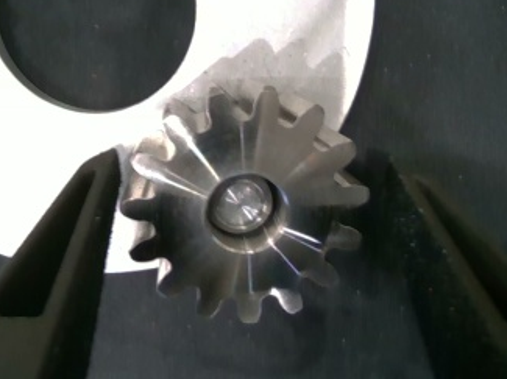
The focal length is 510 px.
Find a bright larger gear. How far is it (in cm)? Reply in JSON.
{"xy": [242, 191], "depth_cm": 10.7}
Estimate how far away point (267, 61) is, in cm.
12.8
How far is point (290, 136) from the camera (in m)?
0.104
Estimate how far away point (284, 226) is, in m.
0.106
